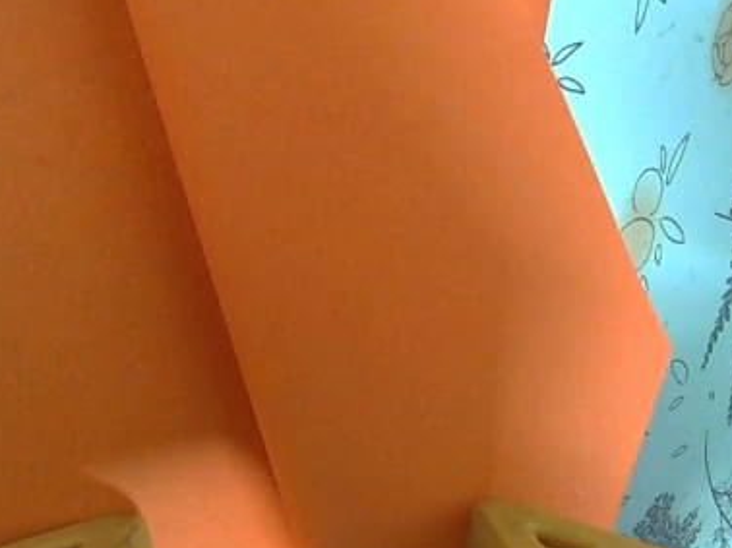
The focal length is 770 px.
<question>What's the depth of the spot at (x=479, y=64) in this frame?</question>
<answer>I'd estimate 80 millimetres.</answer>
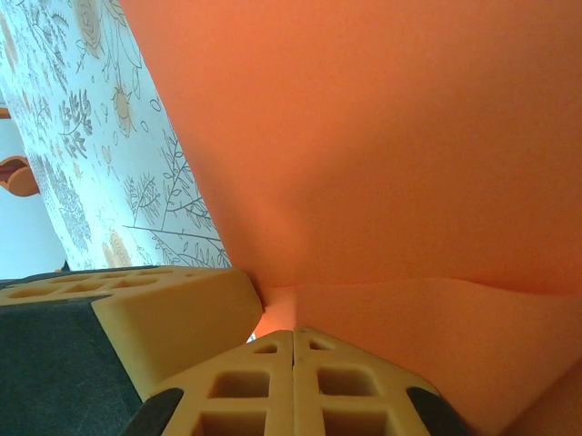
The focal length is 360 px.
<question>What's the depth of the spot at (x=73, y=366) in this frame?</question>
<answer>I'd estimate 70 millimetres.</answer>
